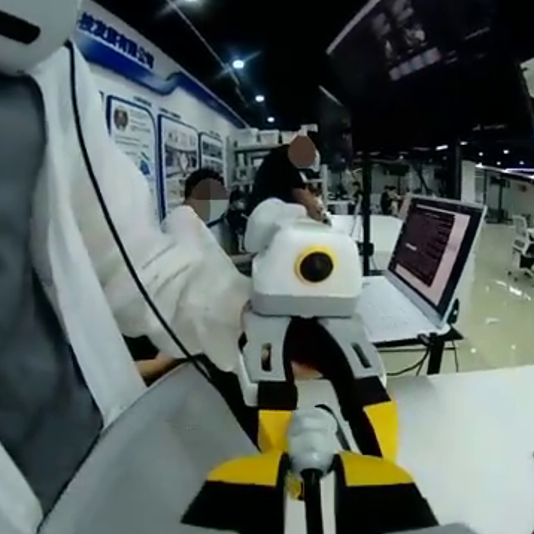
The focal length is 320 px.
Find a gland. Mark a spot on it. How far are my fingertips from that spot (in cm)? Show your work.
Where the fingertips would meet: at (322, 458), depth ≈ 12.5 cm
Gland: at (311, 436), depth ≈ 12.0 cm
Forward = object depth - fingertip depth = 12.0 - 12.5 = -0.5 cm
Right of the fingertips ≈ -0.5 cm
Down from the fingertips ≈ -1.3 cm
Distance = √(forward² + right² + down²) = √((-0.5)² + (-0.5)² + (-1.3)²) = 1.5 cm
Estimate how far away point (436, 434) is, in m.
0.514
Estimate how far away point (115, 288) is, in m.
0.287
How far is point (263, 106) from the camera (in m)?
4.156
